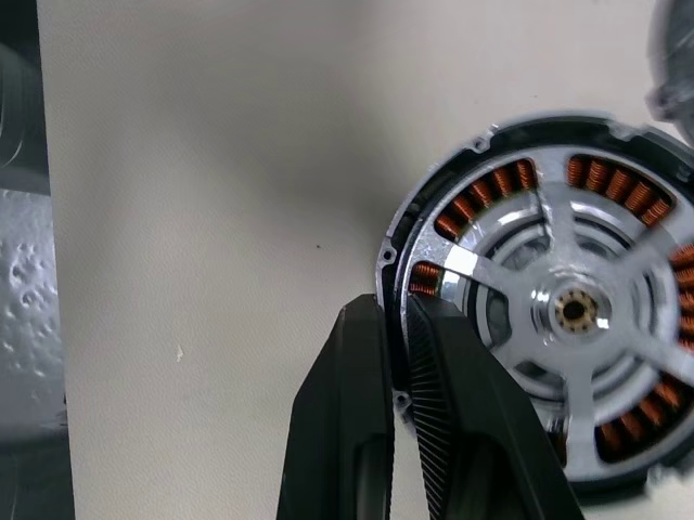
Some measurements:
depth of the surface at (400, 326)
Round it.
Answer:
The depth is 4 inches.
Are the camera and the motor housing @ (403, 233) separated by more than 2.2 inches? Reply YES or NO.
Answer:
YES.
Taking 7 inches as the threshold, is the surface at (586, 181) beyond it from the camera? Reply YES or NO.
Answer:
NO.
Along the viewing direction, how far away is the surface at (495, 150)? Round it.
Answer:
4 inches or so.
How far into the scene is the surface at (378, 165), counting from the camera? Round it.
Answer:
The camera is 5 inches from the surface at (378, 165).
